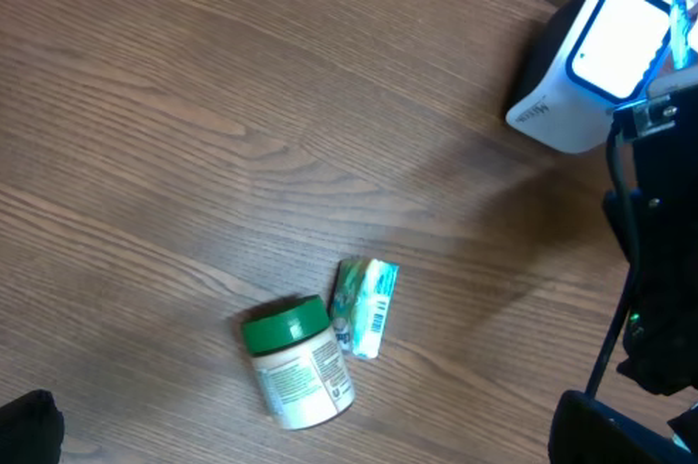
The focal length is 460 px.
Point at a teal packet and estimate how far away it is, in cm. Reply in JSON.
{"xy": [365, 276], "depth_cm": 35.5}
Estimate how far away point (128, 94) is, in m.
0.38
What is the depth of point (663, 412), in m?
0.45
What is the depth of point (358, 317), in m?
0.35
